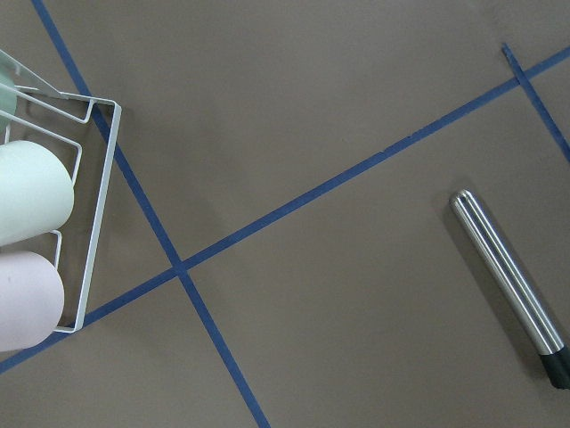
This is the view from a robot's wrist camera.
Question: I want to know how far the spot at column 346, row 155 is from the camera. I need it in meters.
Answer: Around 0.417 m.

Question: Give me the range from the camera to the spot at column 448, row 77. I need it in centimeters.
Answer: Around 42.5 cm.

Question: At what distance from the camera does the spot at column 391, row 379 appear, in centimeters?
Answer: Around 40.1 cm.

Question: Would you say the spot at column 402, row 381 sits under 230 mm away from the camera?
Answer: Nope.

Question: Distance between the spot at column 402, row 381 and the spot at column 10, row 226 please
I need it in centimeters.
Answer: Around 35.7 cm.

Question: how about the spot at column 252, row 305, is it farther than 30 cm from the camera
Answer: Yep.

